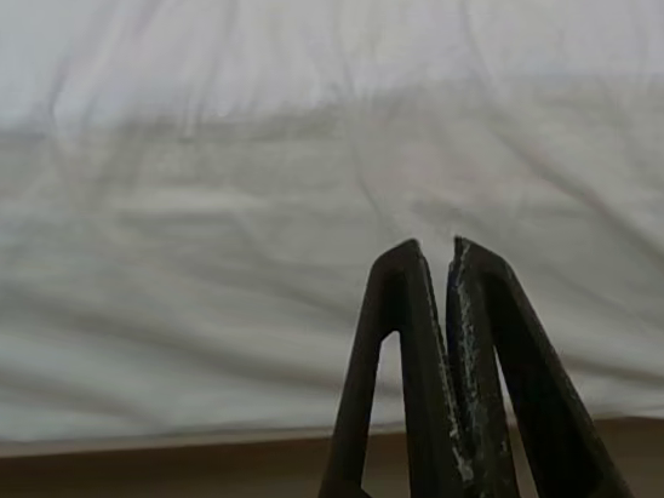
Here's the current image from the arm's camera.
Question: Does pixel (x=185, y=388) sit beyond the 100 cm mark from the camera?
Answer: no

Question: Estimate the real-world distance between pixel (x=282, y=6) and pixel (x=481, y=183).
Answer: Best guess: 14.3 cm.

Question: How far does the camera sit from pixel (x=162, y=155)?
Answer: The camera is 41.9 cm from pixel (x=162, y=155).

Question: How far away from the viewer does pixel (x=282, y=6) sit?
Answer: The depth is 43.3 cm.

